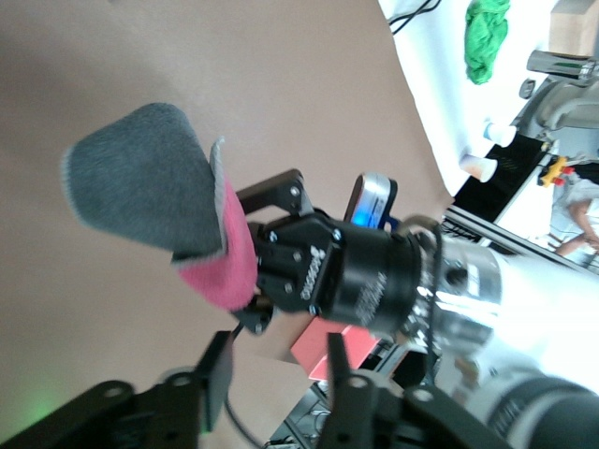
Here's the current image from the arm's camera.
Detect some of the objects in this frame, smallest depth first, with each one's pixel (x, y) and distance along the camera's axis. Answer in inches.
1. green cloth: [487, 29]; 35.2 in
2. red box: [310, 350]; 39.7 in
3. white paper cup: [482, 169]; 45.4 in
4. white paper cup: [503, 136]; 46.2 in

